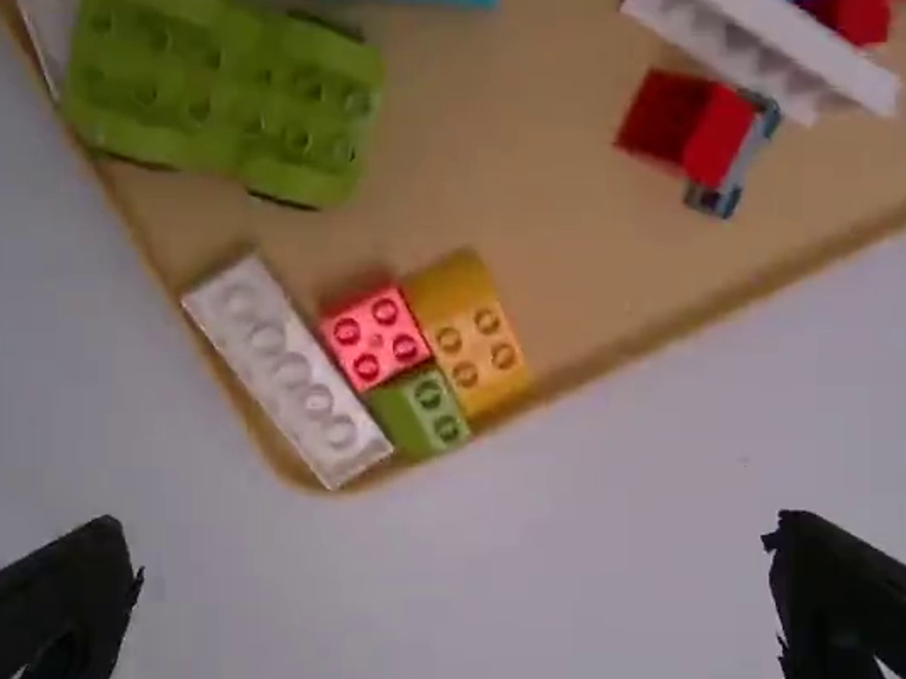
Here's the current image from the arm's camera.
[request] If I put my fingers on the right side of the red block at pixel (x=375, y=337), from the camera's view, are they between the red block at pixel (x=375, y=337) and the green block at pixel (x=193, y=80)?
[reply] no
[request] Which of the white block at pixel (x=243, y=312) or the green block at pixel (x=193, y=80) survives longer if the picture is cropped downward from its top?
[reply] the white block
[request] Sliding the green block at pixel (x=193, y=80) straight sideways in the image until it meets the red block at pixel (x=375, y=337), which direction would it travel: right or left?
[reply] right
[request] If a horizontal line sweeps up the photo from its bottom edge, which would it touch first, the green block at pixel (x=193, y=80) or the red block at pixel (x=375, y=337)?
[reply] the red block
